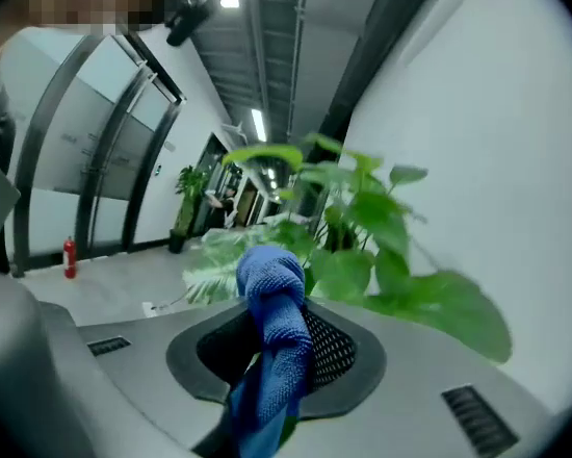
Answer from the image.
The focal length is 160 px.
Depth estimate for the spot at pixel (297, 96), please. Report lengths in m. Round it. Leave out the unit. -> 1.9
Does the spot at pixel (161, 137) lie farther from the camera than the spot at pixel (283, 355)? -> Yes
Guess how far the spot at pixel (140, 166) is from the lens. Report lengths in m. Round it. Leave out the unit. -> 1.8
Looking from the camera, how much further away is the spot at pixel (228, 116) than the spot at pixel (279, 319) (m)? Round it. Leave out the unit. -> 3.2
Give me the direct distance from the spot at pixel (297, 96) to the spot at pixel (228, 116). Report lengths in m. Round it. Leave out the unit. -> 2.4
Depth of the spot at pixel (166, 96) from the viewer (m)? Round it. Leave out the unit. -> 1.6
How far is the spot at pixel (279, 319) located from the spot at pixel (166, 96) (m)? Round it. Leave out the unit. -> 3.1
